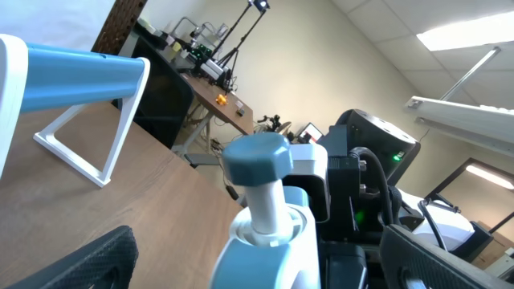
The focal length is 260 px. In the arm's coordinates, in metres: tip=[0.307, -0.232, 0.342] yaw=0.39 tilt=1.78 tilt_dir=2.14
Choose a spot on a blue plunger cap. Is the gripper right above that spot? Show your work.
Blue plunger cap: at (257, 161)
Spot straight below the gripper: (252, 241)
Error right in the image ≈ -0.022 m
Error up in the image ≈ -0.025 m, ignoring height (the point only appears above the landing spot because of the viewpoint)
Image right, in the arm's axes = (cos(yaw), sin(yaw)) = (cos(0.39), sin(0.39)) = (0.925, 0.380)
Image up, in the arm's axes = (-sin(yaw), cos(yaw)) = (-0.380, 0.925)
Move = error right · image right + error up · image up = -0.022 · (0.925, 0.380) + (-0.025) · (-0.380, 0.925) = (-0.011, -0.031) m
New position = tip + move = (0.307, -0.232) + (-0.011, -0.031) = (0.296, -0.263) m
Distance to move = √((-0.011)² + (-0.031)²) = 0.033 m
Lined up (within 0.02 m)? 0.033 ≥ 0.02, so no
